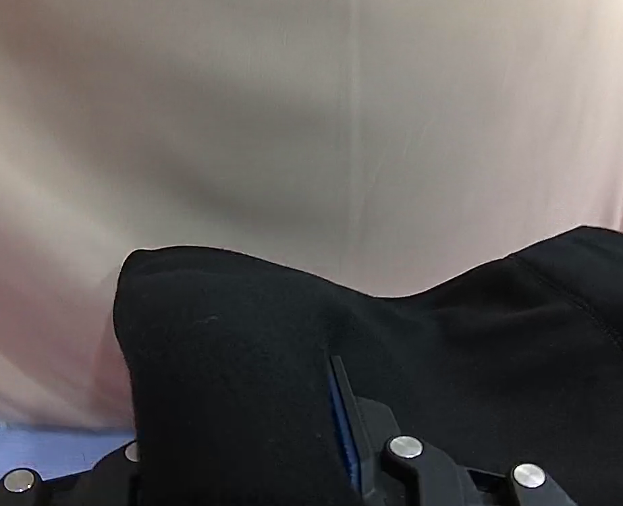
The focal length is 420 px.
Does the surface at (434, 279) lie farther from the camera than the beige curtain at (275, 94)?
yes
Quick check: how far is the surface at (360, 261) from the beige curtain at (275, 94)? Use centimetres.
My estimate is 12.7 cm.
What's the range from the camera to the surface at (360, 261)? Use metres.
Its depth is about 0.289 m.
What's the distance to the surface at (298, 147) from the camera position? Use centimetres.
That's 24.2 cm.
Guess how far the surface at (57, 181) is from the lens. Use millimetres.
It's 212 mm away.
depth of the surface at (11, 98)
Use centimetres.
Approximately 18.6 cm.
